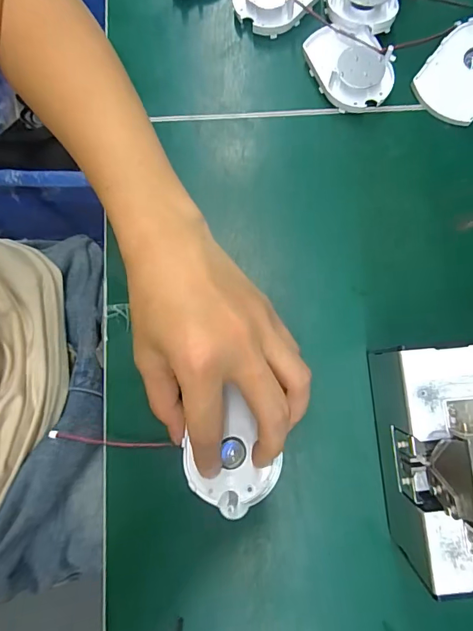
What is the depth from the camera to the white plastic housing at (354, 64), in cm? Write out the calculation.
Edge pixels: (306, 65), (393, 65)
Actual size across the view ≈ 7.2 cm
Size in pixels = 393 - 306 = 87 px
Focal length ≈ 420 px
Distance = focal length * actual size / size in pixels = 420 * 7.2 / 87 = 34.8 cm
